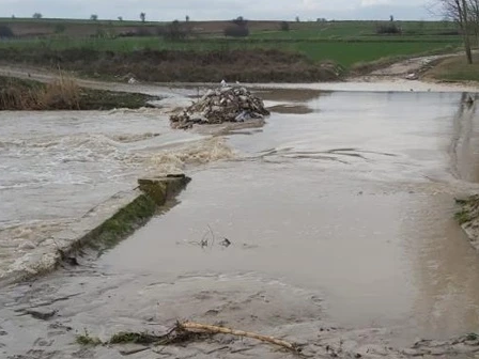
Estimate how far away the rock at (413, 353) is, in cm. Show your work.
Edges: (403, 350), (423, 355)
True span ~ 16.1 cm
Span in pixels = sqrt((423 - 403)**2 + (355 - 350)**2) = 21 px
Focal length ~ 730 px
Depth = focal length * true span / span in pixels = 730 * 16.1 / 21 = 559.7 cm
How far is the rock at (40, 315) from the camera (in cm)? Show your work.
Edges: (24, 313), (56, 314)
True span ~ 29.5 cm
Span in pixels = sqrt((56 - 24)**2 + (314 - 313)**2) = 32 px
Depth = focal length * true span / span in pixels = 730 * 29.5 / 32 = 673.0 cm
